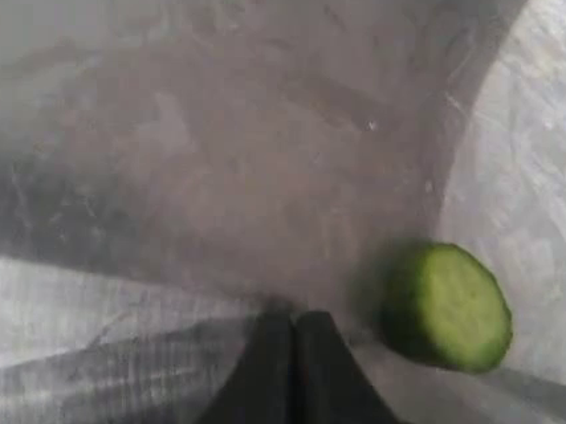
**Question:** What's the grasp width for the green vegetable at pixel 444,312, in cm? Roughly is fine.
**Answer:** 2 centimeters.

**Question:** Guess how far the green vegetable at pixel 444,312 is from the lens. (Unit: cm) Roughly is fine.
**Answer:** 11 centimeters.

